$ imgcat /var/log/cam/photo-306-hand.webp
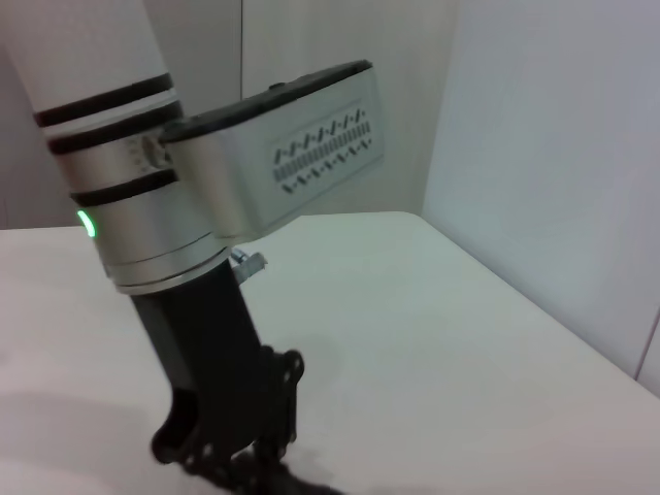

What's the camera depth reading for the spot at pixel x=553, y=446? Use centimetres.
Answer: 44
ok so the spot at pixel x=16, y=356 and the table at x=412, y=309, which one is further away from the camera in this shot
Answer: table at x=412, y=309
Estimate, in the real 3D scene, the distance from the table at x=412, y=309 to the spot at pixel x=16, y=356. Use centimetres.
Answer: 34
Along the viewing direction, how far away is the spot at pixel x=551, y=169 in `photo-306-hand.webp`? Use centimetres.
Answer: 61
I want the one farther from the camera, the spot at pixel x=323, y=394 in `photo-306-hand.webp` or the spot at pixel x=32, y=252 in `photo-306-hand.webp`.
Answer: spot at pixel x=32, y=252 in `photo-306-hand.webp`
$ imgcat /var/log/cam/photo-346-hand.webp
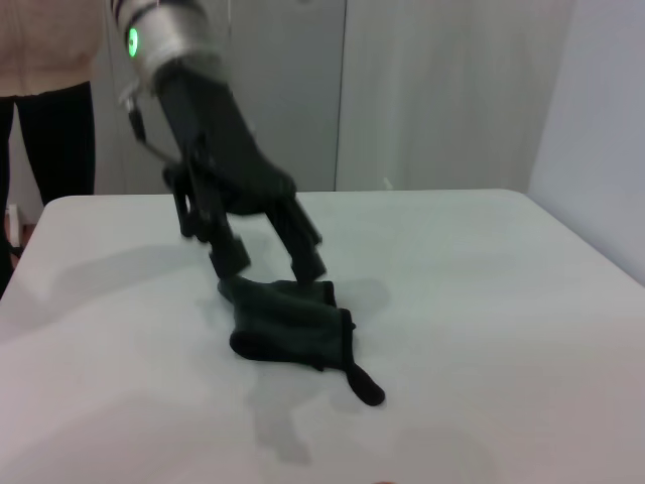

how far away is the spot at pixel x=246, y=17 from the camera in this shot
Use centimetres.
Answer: 173
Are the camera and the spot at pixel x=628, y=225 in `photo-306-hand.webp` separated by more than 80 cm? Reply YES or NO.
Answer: NO
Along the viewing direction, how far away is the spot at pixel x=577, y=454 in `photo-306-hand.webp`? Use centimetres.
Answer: 43
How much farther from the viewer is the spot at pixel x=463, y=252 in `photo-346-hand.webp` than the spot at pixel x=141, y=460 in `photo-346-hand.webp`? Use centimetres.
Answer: 28
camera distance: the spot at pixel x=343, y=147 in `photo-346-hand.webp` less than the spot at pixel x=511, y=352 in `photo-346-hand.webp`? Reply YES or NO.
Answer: NO
